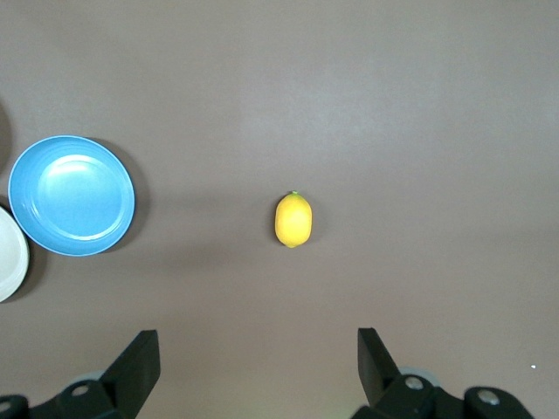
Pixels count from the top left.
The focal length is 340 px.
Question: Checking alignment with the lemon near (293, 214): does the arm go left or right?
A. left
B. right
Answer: B.

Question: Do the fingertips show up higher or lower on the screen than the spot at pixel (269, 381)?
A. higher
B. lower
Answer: A.

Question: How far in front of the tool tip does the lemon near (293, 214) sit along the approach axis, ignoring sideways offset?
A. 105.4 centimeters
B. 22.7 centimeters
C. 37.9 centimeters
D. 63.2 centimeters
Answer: C.

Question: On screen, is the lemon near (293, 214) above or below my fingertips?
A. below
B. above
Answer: B.

